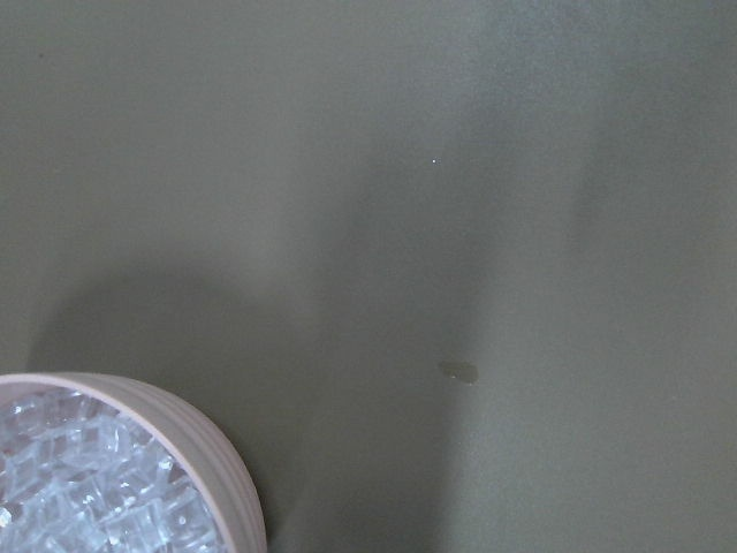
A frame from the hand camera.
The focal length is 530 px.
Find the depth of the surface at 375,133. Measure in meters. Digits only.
0.299
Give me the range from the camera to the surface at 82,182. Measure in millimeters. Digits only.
337
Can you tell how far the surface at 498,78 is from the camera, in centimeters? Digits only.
28.6
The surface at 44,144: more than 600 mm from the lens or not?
Nope
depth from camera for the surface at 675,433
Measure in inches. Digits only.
10.8
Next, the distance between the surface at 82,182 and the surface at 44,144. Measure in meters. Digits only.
0.037
